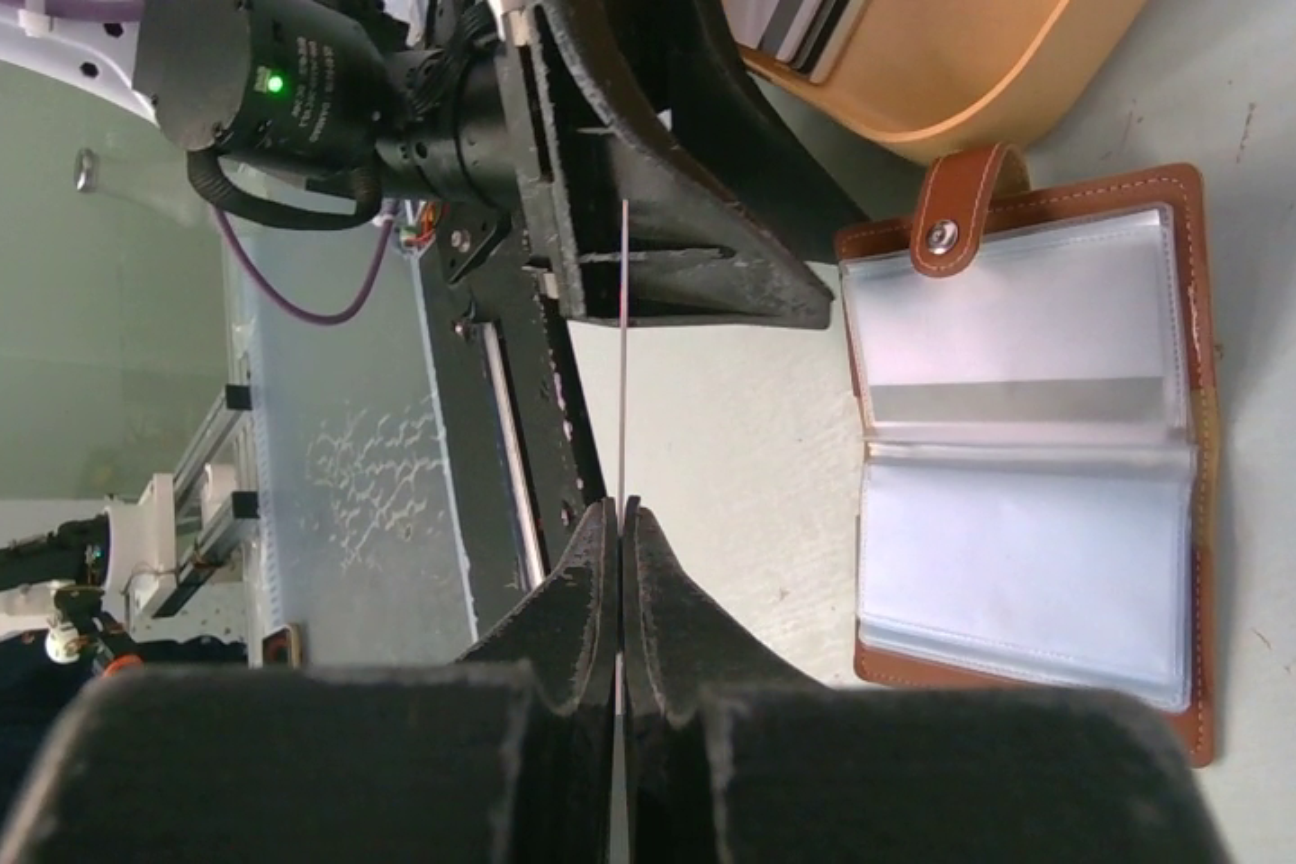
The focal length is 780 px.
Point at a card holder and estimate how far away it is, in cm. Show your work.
Pixel: (1034, 377)
Endpoints: (865, 464), (1218, 450)
Size in pixels = sqrt((1218 - 865)^2 + (464 - 450)^2) = 353 px
Physical size ≈ 10.0 cm
Depth = focal length * physical size / size in pixels = 780 * 10.0 / 353 = 22.1 cm
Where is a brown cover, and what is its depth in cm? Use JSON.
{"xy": [974, 171], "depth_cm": 21.0}
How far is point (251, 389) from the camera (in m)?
0.84
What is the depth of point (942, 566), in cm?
25.0
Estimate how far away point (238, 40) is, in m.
0.22
